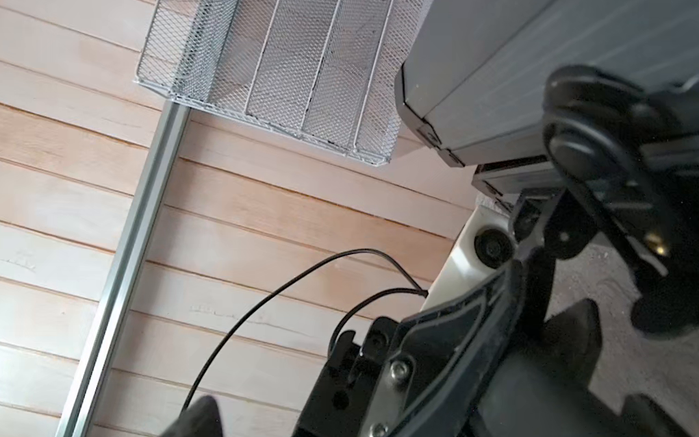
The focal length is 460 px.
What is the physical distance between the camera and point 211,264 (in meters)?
0.686

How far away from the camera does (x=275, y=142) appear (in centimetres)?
67.6

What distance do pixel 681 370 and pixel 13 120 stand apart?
763mm

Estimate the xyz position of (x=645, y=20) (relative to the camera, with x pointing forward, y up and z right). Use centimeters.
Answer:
(5.5, 2.5, 4.1)

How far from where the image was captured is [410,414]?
5.24 inches

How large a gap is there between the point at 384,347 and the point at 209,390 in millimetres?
579

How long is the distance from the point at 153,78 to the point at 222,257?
0.242 meters

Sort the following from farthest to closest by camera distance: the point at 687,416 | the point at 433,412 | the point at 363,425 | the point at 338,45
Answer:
1. the point at 338,45
2. the point at 687,416
3. the point at 363,425
4. the point at 433,412

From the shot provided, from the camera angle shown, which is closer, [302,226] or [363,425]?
[363,425]

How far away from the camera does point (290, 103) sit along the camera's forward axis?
0.595 metres

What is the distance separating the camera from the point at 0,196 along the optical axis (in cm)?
66.9

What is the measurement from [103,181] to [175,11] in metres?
0.236

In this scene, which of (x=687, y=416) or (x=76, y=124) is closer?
(x=687, y=416)

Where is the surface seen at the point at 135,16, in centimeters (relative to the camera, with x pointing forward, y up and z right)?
(64.4, 25.7, -27.9)

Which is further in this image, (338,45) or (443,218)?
(443,218)

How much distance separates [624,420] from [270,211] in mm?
623

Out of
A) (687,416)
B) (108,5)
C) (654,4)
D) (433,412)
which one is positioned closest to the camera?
(654,4)

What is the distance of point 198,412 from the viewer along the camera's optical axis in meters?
0.099

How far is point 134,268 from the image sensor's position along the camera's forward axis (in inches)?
26.46

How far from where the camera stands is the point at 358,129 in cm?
59.3

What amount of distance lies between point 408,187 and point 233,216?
0.249 m

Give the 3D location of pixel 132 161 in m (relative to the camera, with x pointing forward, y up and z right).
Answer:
(0.664, 0.076, -0.279)

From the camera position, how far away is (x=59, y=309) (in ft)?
2.240
